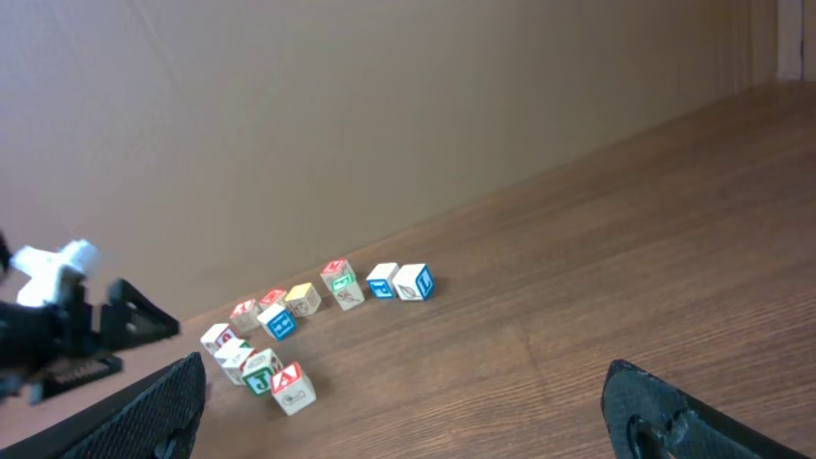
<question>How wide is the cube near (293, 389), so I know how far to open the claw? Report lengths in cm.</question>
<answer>Approx. 3.4 cm</answer>
